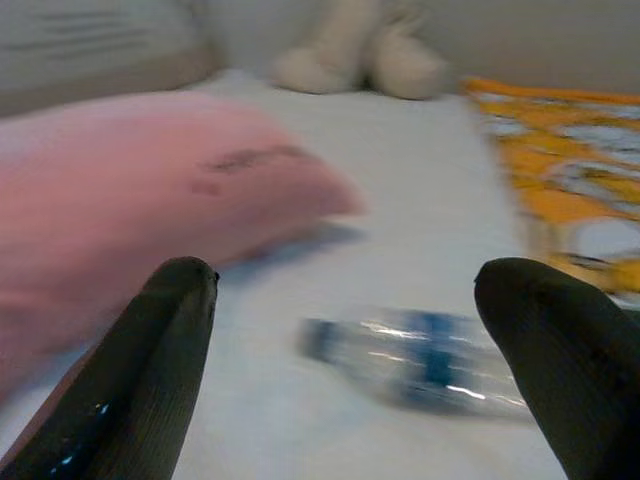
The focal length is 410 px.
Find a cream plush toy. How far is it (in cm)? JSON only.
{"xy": [365, 39], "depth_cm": 98.9}
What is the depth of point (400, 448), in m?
0.247
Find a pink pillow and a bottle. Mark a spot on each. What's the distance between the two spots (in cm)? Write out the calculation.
Pink pillow: pixel (123, 184), depth ≈ 28.6 cm
Bottle: pixel (414, 359), depth ≈ 26.6 cm
Offset in the image plane ≈ 23.2 cm
Depth offset = 28.6 - 26.6 = 2.0 cm
Total distance = sqrt(offset in the image plane^2 + depth offset^2) = sqrt(23.2^2 + 2.0^2) = 23.3 cm
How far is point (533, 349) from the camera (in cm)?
7.9
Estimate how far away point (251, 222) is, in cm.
34.9
